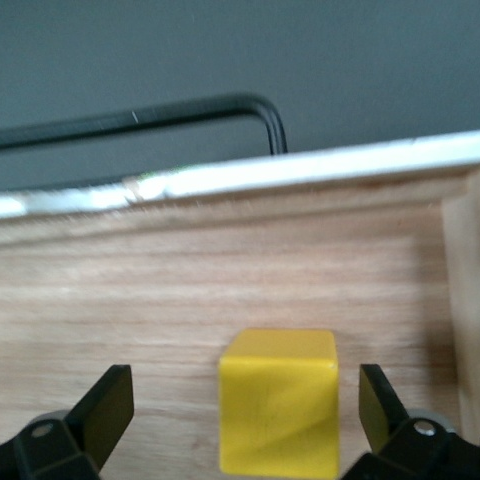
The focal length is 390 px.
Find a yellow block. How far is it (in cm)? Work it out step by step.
Position in the image: (280, 411)
Opposite edges: (219, 404), (338, 404)
Span in pixels = 338 - 219 = 119 px
Physical span ≈ 4.7 cm
Depth = focal length * physical span / span in pixels = 390 * 4.7 / 119 = 15.4 cm
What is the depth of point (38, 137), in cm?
18.0
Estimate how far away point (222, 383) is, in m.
0.15
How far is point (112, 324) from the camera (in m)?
0.21
